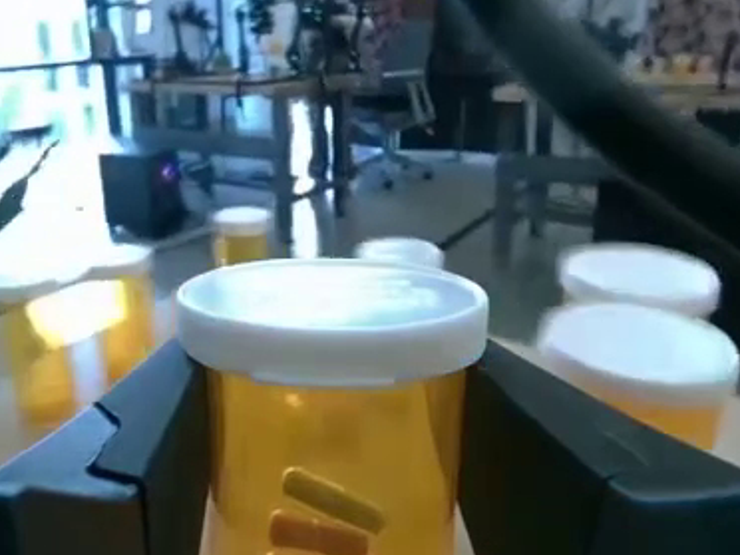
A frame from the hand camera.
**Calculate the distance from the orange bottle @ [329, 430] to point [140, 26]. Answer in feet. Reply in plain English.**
roughly 15.2 ft

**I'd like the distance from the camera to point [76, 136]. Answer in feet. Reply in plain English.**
Estimated at 13.2 ft.

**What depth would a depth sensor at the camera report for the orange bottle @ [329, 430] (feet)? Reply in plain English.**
Looks like 0.3 ft.

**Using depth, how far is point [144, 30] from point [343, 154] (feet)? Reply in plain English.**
Looks like 5.2 ft.

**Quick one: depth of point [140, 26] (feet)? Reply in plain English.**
It's about 13.5 ft away.

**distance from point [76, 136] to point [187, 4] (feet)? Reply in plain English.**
That's roughly 3.8 ft.

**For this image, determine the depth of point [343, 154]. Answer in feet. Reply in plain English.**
Roughly 13.2 ft.

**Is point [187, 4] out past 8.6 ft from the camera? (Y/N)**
Y

